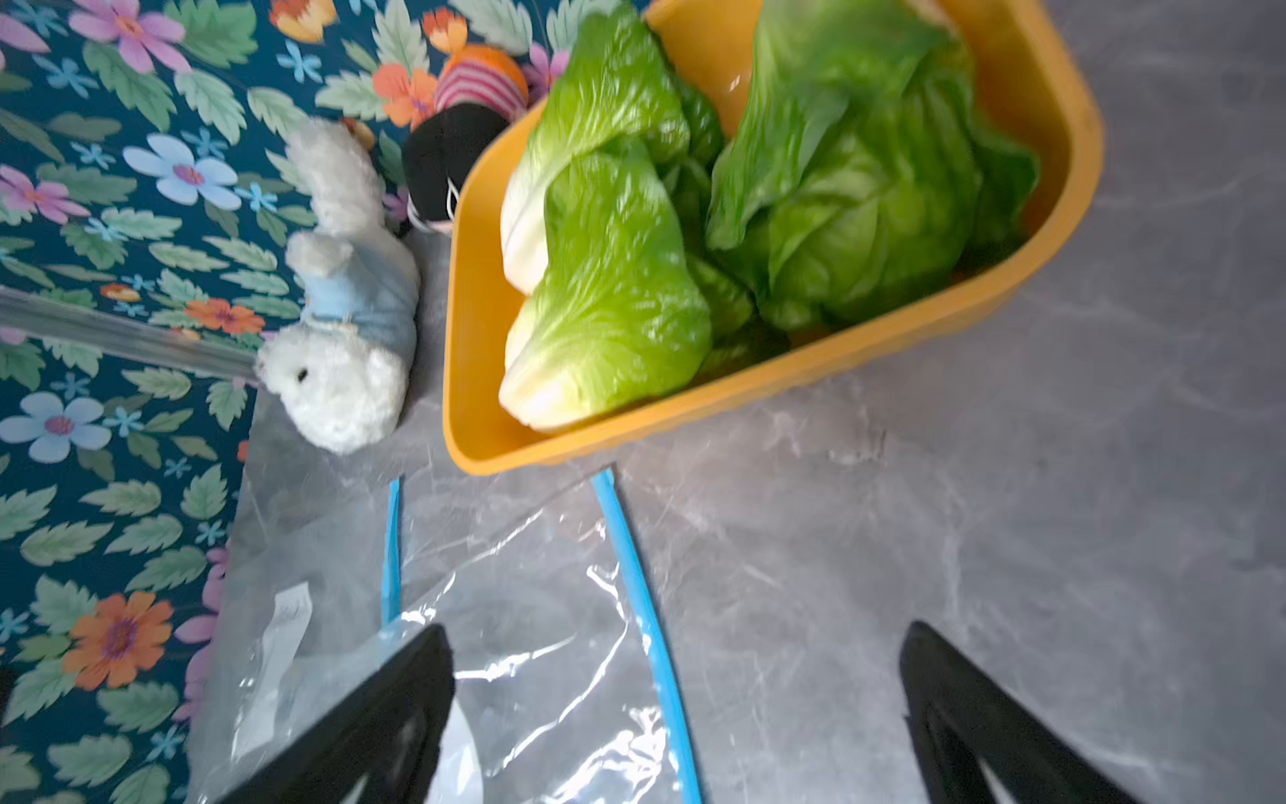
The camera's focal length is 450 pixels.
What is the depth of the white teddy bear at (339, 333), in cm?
41.7
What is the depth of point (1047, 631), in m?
0.177
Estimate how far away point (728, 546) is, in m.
0.256
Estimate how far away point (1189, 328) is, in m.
0.175
